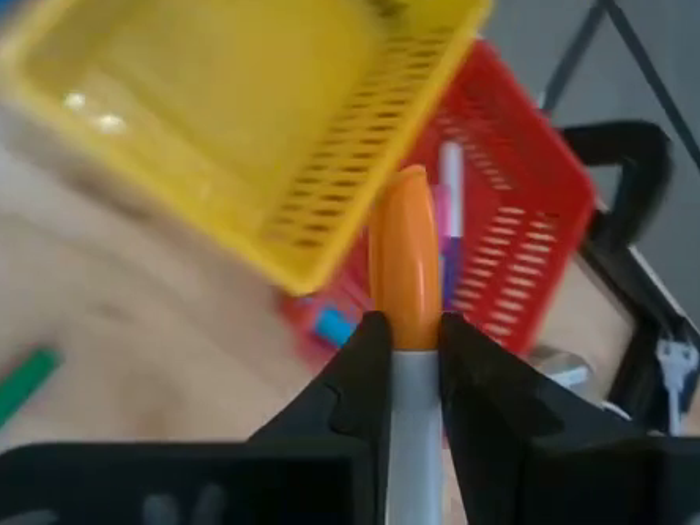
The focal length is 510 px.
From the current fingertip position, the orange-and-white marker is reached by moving 0.3 cm left, 1.1 cm up and 0.6 cm back.
